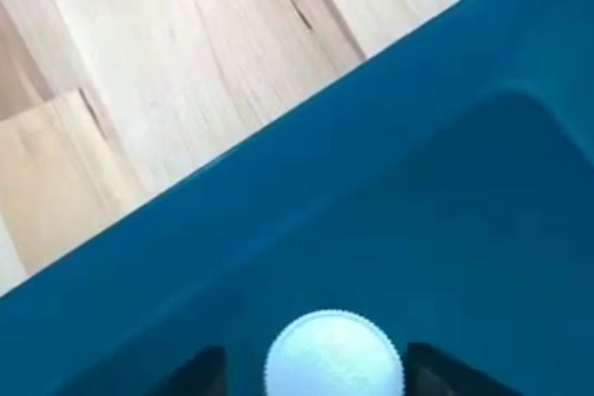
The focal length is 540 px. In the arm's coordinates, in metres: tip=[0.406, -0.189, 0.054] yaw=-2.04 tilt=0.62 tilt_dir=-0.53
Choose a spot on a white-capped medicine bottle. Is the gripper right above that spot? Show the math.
White-capped medicine bottle: at (331, 380)
Spot straight below the gripper: (308, 362)
Gap right in the picture ≈ 0.004 m
Gap up in the picture ≈ -0.004 m
Picture right, in the arm's axes = (cos(yaw), sin(yaw)) = (cos(-2.04), sin(-2.04)) = (-0.452, -0.892)
Picture up, in the arm's axes = (-sin(yaw), cos(yaw)) = (0.892, -0.452)
Move = gap right * picture right + gap up * picture up = 0.004 * (-0.452, -0.892) + (-0.004) * (0.892, -0.452) = (-0.005, -0.002) m
Goal = tip + move = (0.406, -0.189) + (-0.005, -0.002) = (0.401, -0.191) m
Distance to move = sqrt((-0.005)^2 + (-0.002)^2) = 0.005 m
Lined up (within 0.02 m)? 0.005 < 0.02, so yes
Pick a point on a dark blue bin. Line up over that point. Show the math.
Dark blue bin: at (581, 220)
Spot straight below the gripper: (308, 362)
Gap right in the picture ≈ 0.105 m
Gap up in the picture ≈ 0.054 m
Picture right, in the arm's axes = (cos(yaw), sin(yaw)) = (cos(-2.04), sin(-2.04)) = (-0.452, -0.892)
Picture up, in the arm's axes = (-sin(yaw), cos(yaw)) = (0.892, -0.452)
Move = gap right * picture right + gap up * picture up = 0.105 * (-0.452, -0.892) + 0.054 * (0.892, -0.452) = (0.001, -0.118) m
Goal = tip + move = (0.406, -0.189) + (0.001, -0.118) = (0.407, -0.307) m
Distance to move = sqrt(0.001^2 + (-0.118)^2) = 0.118 m
Lined up already (within 0.02 m)? 0.118 >= 0.02, so no
